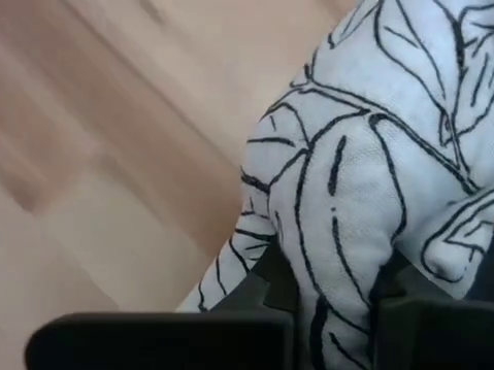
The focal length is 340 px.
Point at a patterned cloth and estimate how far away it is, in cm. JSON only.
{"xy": [338, 257], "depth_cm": 7.1}
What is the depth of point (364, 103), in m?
0.075
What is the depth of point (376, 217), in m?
0.071
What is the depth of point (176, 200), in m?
0.140
